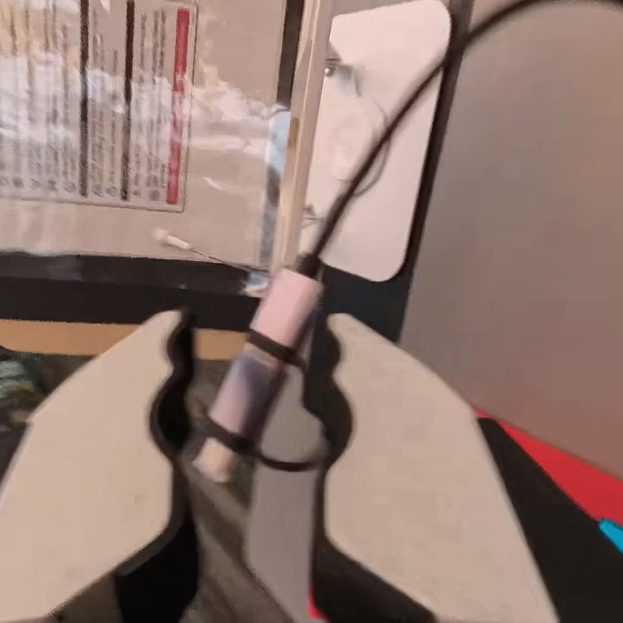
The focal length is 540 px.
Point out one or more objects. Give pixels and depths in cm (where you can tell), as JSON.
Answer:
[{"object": "white flat base plate", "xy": [408, 192], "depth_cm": 48.5}, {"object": "silver-grey cable plug", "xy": [268, 368]}, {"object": "laminated printed sheet", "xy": [34, 73], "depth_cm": 32.5}]

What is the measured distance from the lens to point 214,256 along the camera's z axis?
15.48 inches

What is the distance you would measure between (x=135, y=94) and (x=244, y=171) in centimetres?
8.4

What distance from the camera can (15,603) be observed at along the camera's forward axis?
0.192ft

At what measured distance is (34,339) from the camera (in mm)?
372

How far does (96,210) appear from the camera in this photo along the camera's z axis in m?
0.360

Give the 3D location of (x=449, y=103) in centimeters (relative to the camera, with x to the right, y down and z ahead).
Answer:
(10.3, -16.0, 45.6)

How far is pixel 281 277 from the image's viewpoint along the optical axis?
0.469 ft

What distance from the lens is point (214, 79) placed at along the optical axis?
360 millimetres

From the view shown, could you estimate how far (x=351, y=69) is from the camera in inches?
20.62

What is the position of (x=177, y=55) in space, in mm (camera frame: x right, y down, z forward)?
(-88, -159, 350)

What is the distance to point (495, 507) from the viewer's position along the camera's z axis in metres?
0.078
